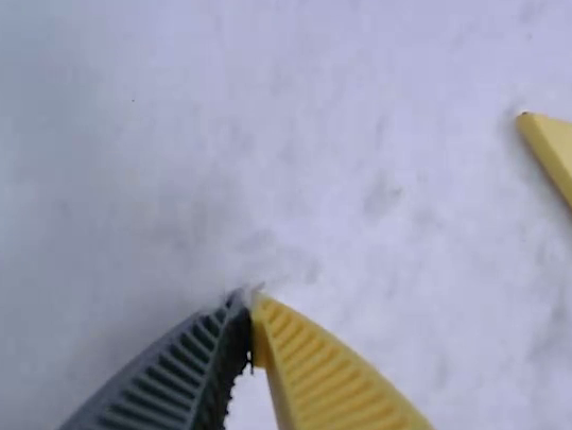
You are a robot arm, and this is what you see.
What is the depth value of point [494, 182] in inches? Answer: Point [494, 182] appears at a camera distance of 6.1 in.
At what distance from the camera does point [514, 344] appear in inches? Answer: The estimated depth of point [514, 344] from the camera is 5.9 in.
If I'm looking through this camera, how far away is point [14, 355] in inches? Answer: Point [14, 355] appears at a camera distance of 5.6 in.
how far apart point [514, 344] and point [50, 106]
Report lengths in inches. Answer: A string stretched from point [514, 344] to point [50, 106] would measure 6.4 in.
